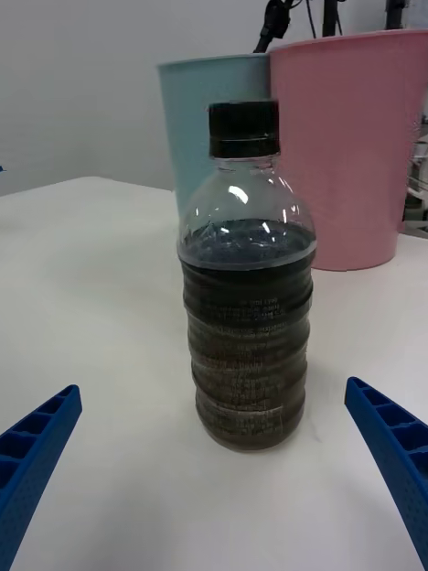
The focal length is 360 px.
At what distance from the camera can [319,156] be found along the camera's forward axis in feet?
1.17

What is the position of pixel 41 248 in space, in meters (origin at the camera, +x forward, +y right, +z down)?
(0.536, -0.259, -0.056)

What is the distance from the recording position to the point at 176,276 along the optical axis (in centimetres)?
42.2

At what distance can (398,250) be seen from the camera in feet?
1.46

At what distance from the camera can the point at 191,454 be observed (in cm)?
21.2

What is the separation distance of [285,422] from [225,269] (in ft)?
0.34

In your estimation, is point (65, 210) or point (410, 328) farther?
point (65, 210)

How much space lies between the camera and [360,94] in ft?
1.04

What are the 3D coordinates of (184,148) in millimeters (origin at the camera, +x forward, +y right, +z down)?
(456, -38, -173)

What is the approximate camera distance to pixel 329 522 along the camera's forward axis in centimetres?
17.3

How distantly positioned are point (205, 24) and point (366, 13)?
5.597 ft

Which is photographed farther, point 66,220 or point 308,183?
point 66,220

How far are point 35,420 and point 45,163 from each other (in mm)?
1515

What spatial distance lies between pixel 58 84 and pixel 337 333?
1502 millimetres

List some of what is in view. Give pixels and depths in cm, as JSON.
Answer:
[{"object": "bottle", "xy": [245, 287], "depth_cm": 15.8}]

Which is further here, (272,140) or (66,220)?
(66,220)

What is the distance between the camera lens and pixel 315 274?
406 millimetres

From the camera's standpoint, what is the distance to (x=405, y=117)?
33.3 centimetres
